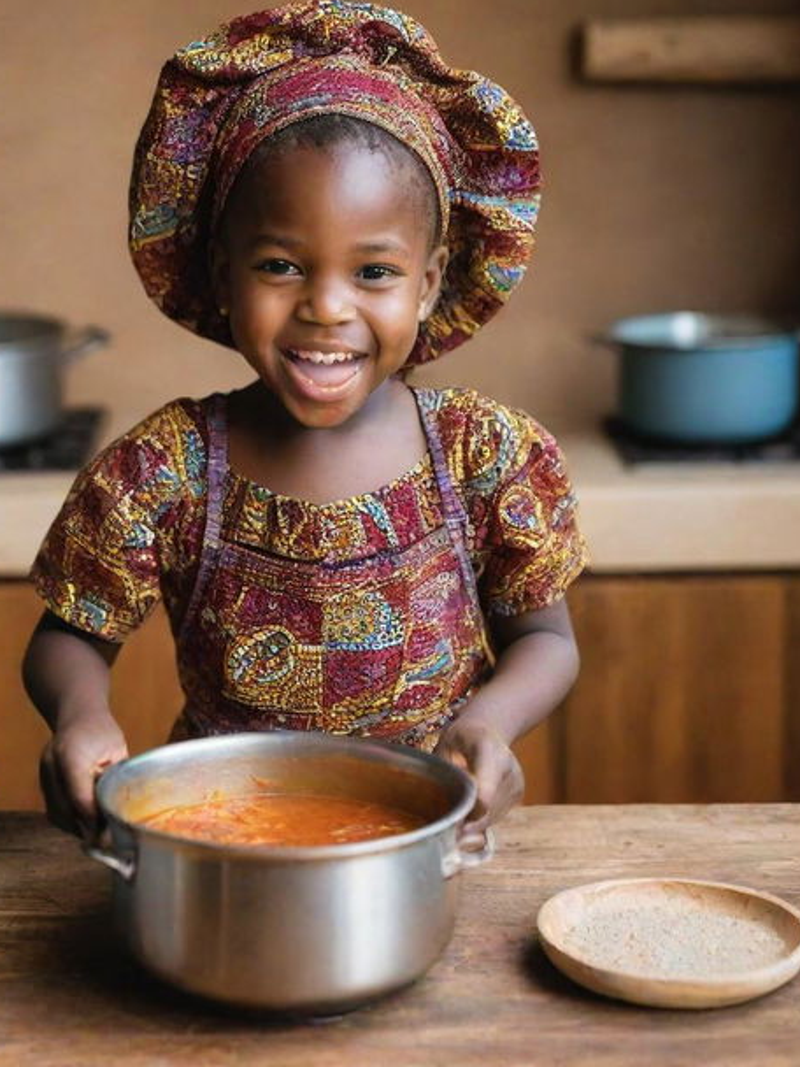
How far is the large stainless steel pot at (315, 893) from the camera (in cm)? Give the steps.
Edge pixels: (89, 853), (490, 853)
Physical size ≈ 25.2 cm
Apparent size = 490 − 89 = 401 px
Focal length ≈ 1910 px
Distance from the camera = focal length × physical size ÷ apparent size = 1910 × 25.2 ÷ 401 = 120.0 cm
